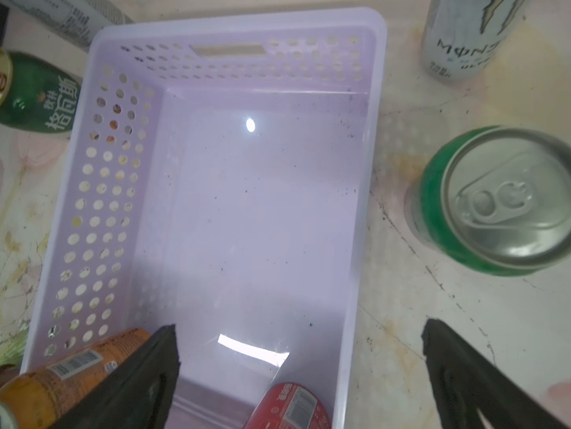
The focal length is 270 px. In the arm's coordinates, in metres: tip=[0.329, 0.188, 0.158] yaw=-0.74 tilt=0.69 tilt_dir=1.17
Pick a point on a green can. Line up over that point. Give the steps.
Green can: at (507, 203)
Where the gripper would land: (343, 278)
Error right in the picture ≈ 0.080 m
Error up in the picture ≈ 0.046 m
Picture right, in the arm's axes = (cos(yaw), sin(yaw)) = (cos(-0.74), sin(-0.74)) = (0.738, -0.674)
Picture up, in the arm's axes = (-sin(yaw), cos(yaw)) = (0.674, 0.738)
Move = error right * picture right + error up * picture up = 0.080 * (0.738, -0.674) + 0.046 * (0.674, 0.738) = (0.090, -0.020) m
New position = tip + move = (0.329, 0.188) + (0.090, -0.020) = (0.419, 0.168) m
Distance to move = sqrt(0.090^2 + (-0.020)^2) = 0.092 m
Already lined up (within 0.02 m)? 0.092 >= 0.02, so no
